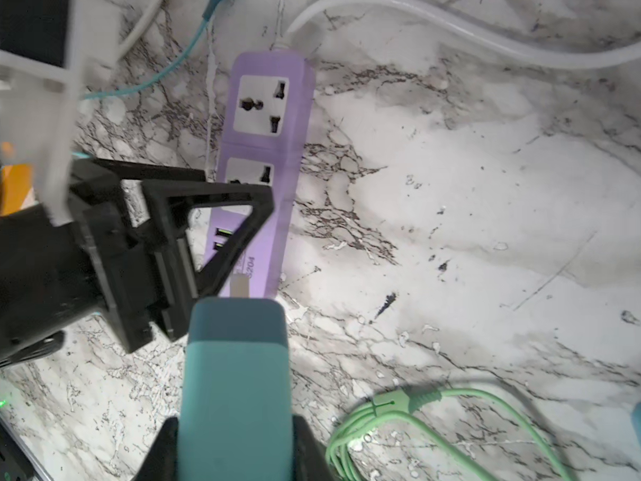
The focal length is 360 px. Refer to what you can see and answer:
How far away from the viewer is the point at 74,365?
31.4cm

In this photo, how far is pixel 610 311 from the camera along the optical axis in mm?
230

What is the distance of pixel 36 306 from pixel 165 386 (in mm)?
194

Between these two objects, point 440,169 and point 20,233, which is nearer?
point 20,233

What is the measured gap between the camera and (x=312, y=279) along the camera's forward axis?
0.259 m

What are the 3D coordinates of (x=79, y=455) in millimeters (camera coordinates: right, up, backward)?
(-249, -210, -322)

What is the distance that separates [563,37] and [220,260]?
0.691 feet

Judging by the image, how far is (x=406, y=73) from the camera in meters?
0.238

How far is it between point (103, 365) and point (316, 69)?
0.308 metres

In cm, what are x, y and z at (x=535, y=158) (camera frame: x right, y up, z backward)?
(11.3, 4.2, -23.0)

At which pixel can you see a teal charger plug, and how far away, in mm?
(236, 371), 82 mm

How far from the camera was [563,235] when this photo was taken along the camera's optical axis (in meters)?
0.230

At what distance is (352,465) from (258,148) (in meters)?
0.216

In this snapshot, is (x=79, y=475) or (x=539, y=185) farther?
(x=79, y=475)

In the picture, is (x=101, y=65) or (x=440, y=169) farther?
(x=440, y=169)

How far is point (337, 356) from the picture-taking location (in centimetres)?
26.0

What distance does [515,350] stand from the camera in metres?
0.239

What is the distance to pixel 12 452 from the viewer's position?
33.5 cm
